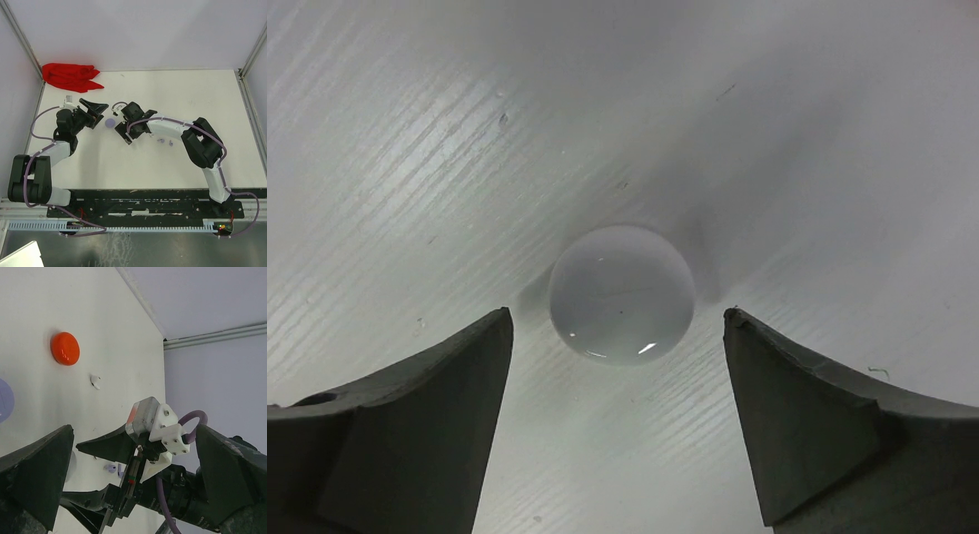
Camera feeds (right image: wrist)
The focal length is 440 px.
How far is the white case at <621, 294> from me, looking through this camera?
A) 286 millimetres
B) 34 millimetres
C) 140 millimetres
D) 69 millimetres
C
